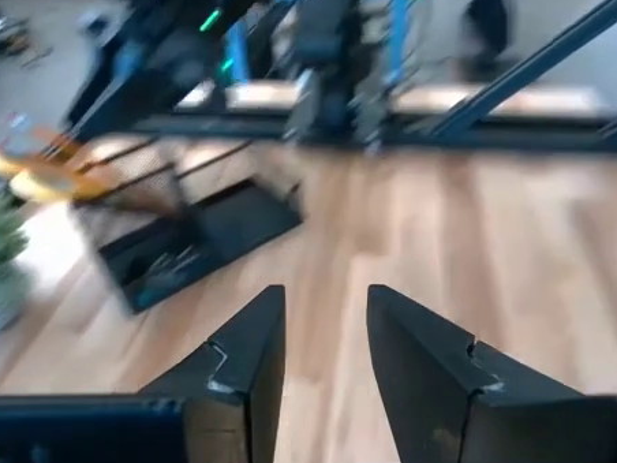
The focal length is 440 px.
Of the two, the spot at pixel <266, 372> and the spot at pixel <149, 94>, the farther is the spot at pixel <149, 94>.
Looking through the camera, the spot at pixel <567, 40> is about 46.9 centimeters away.
Of the spot at pixel <58, 58> and the spot at pixel <75, 165>, the camera is closer to the spot at pixel <75, 165>.
The camera sees the spot at pixel <18, 45> at a depth of 341.3 centimeters.
A straight line from the spot at pixel <567, 40> to the spot at pixel <149, 94> would be 42.6 centimeters long.
From where the picture was taken, the spot at pixel <21, 339> is about 38.3 centimeters away.
